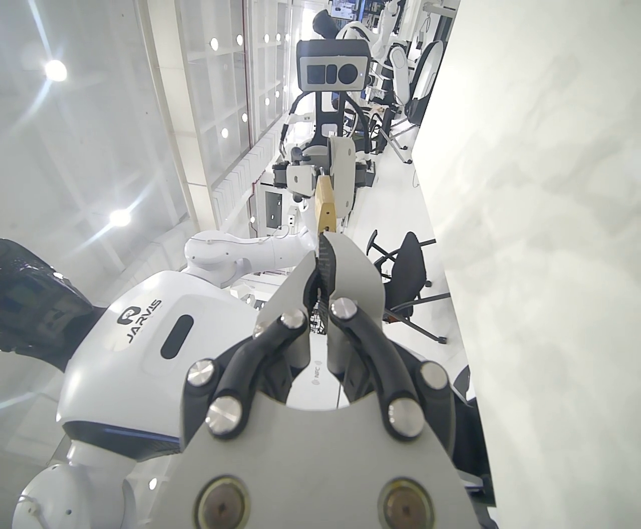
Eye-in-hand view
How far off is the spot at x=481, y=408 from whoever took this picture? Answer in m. 0.303 m
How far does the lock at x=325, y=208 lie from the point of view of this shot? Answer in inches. 5.6 in
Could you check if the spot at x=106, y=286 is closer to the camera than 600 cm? yep
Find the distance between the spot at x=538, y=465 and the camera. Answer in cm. 20.5 cm
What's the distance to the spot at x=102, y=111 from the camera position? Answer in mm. 2542 mm
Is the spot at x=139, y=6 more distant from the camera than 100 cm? yep
